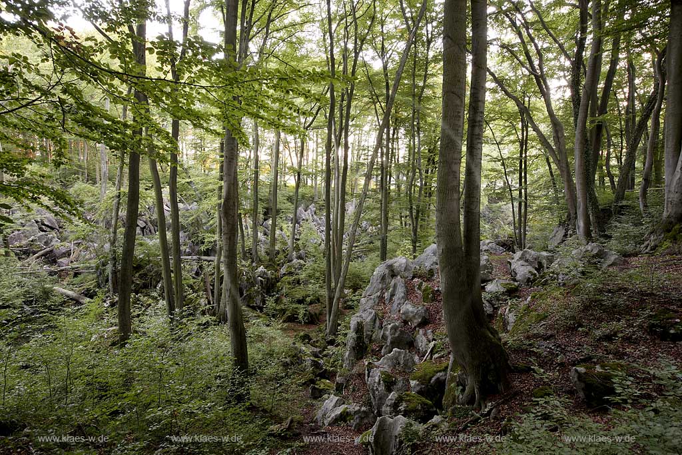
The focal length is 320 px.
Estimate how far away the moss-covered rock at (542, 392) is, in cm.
375.8
